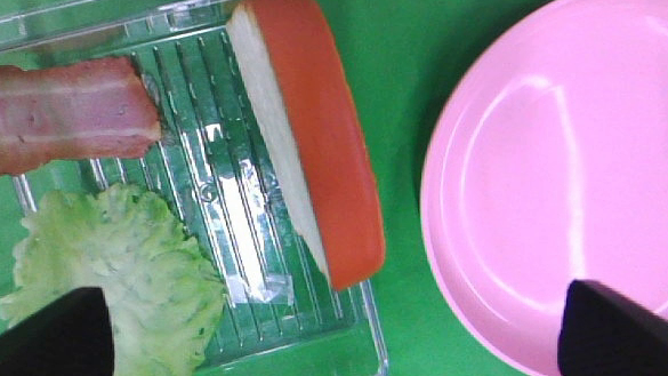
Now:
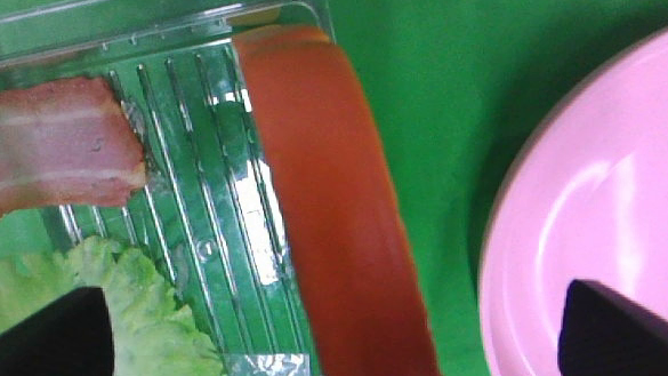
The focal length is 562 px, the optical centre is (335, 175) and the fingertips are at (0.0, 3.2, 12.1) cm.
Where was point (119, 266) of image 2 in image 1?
[138, 206]
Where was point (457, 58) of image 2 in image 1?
[398, 38]
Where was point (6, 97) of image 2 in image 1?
[52, 72]
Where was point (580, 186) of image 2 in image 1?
[495, 110]
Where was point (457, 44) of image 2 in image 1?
[397, 27]
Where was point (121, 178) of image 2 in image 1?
[141, 135]
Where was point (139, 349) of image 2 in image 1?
[155, 272]
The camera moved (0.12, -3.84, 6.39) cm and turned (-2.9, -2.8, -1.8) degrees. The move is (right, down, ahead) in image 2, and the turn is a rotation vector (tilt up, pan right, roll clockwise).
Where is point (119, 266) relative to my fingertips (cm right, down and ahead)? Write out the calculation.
Match in image 1: (138, 206)
Lens distortion: small
Without the rotation = (138, 206) rotated by (2.9, 2.8, 1.8) degrees = (168, 172)
Shift in y = 172 - 266 = -94 px
Pixels from centre = 172 - 175 = -3 px
Depth = (focal length * move down - pixels from centre * move ahead) / shift = (562 * (-3.84) - (-3) * 6.39) / (-94) = (-2158.08 - (-19.17)) / (-94) = -2138.91 / (-94) = 22.8 cm
Right of the camera = (x - centre x) * depth / focal length = (119 - 335) * 22.8 / 562 = -8.8 cm
Down from the camera = (y - centre y) * depth / focal length = (266 - 175) * 22.8 / 562 = 3.7 cm
Offset = (right, down, depth) - fingertips = (-8.8, 3.7, 22.8) - (0.0, 3.2, 12.1) = (-8.8, 0.5, 10.7) cm
If I closed now, would that point be between the fingertips? no
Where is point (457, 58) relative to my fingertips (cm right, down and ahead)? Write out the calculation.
Match in image 1: (398, 38)
Lens distortion: small
Without the rotation = (398, 38) rotated by (2.9, 2.8, 1.8) degrees = (432, 9)
Shift in y = 9 - 58 = -49 px
Pixels from centre = 9 - 175 = -166 px
Depth = (focal length * move down - pixels from centre * move ahead) / shift = (562 * (-3.84) - (-166) * 6.39) / (-49) = (-2158.08 - (-1060.74)) / (-49) = -1097.34 / (-49) = 22.4 cm
Right of the camera = (x - centre x) * depth / focal length = (457 - 335) * 22.4 / 562 = 4.9 cm
Down from the camera = (y - centre y) * depth / focal length = (58 - 175) * 22.4 / 562 = -4.7 cm
Offset = (right, down, depth) - fingertips = (4.9, -4.7, 22.4) - (0.0, 3.2, 12.1) = (4.9, -7.9, 10.3) cm
If I closed now, would that point be between the fingertips? no
